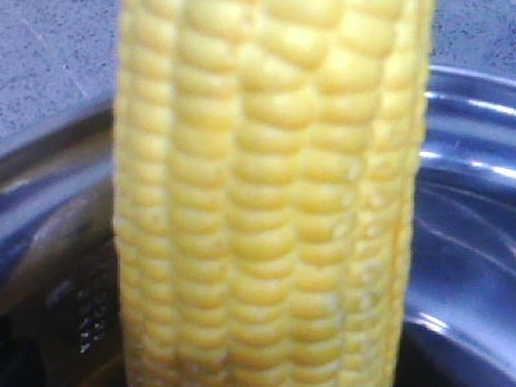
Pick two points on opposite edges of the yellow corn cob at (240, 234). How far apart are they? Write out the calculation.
Real size ≈ 4.1 cm
Edges: (116, 230), (409, 240)
Apparent size = √((409 − 116)² + (240 − 230)²) = 293 px
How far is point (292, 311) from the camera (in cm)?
8.5
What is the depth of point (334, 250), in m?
0.08
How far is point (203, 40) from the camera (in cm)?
7.3
